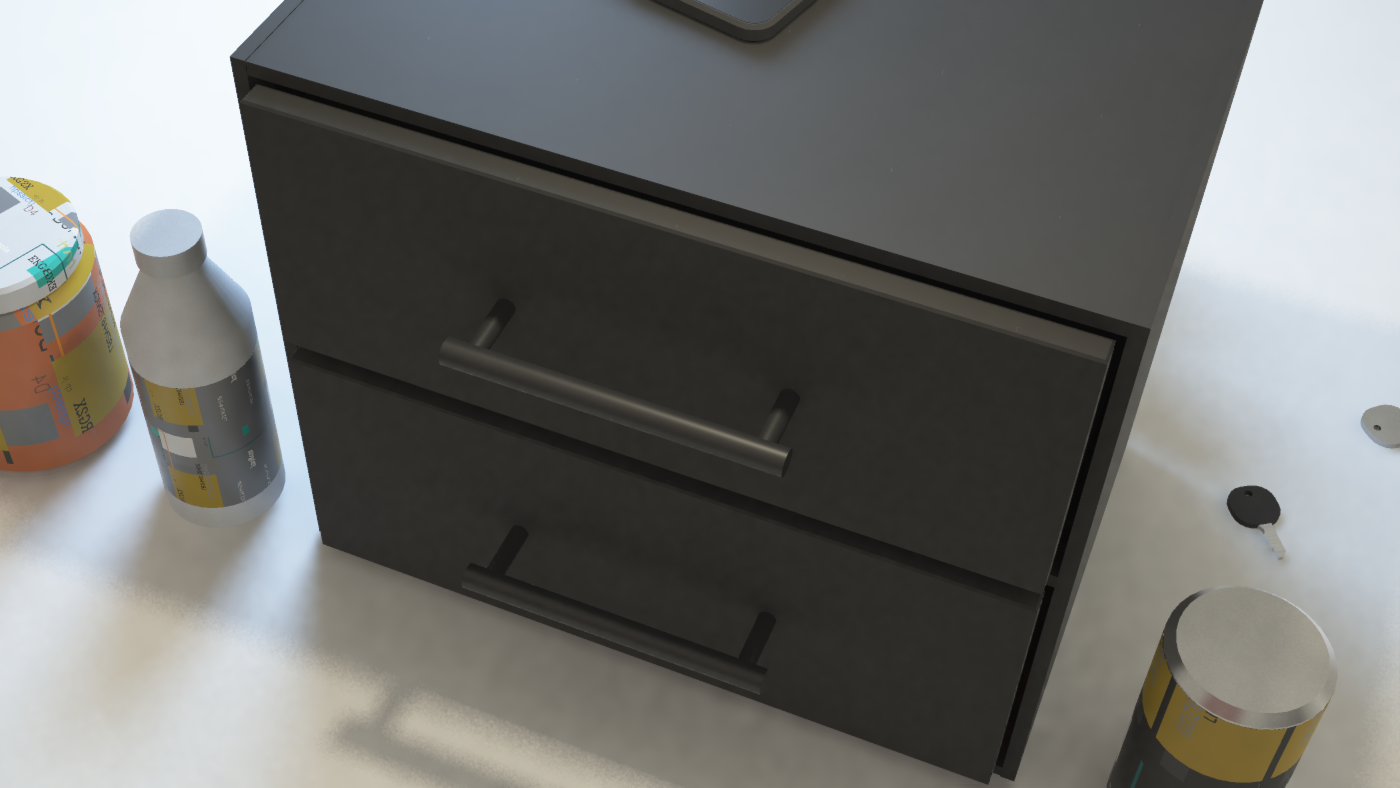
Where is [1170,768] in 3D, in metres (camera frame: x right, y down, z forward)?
(0.185, 0.147, 0.727)

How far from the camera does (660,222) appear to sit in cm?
63.8

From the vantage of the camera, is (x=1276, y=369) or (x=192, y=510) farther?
(x=1276, y=369)

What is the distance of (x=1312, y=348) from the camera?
0.99m

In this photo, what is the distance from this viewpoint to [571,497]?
765 millimetres

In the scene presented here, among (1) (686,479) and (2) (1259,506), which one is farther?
(2) (1259,506)

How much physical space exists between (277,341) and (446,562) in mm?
198

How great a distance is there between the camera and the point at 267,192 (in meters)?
0.70

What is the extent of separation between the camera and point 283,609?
852 mm

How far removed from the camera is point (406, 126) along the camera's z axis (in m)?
0.79

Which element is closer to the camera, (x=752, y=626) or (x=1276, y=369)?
(x=752, y=626)

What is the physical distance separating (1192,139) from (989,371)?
0.404 ft

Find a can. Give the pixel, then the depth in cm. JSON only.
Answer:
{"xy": [1228, 695], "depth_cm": 69.1}

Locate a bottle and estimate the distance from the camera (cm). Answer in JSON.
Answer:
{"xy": [200, 376], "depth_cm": 80.7}

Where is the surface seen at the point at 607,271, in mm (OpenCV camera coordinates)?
(-33, -44, 661)

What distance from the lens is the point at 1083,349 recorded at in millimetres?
603

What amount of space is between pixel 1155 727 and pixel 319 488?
378mm

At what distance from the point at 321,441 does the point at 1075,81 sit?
35.6 cm

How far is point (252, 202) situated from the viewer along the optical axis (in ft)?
3.41
